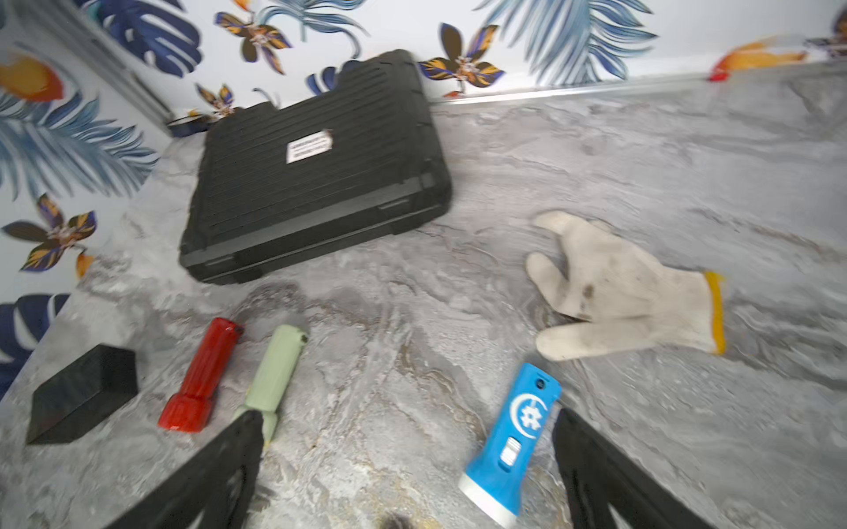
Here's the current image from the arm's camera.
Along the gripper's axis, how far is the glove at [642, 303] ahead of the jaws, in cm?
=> 17.8 cm
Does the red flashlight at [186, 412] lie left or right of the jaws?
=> Left
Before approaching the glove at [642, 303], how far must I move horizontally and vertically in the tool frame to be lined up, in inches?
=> 8.8 in to the right and 3.0 in down
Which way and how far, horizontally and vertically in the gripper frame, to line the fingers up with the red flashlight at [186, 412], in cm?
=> 25.7 cm to the left and 20.9 cm down
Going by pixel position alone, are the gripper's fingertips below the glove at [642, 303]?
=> Yes
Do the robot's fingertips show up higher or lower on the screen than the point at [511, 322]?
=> Lower
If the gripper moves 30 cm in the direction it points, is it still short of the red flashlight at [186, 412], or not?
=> No
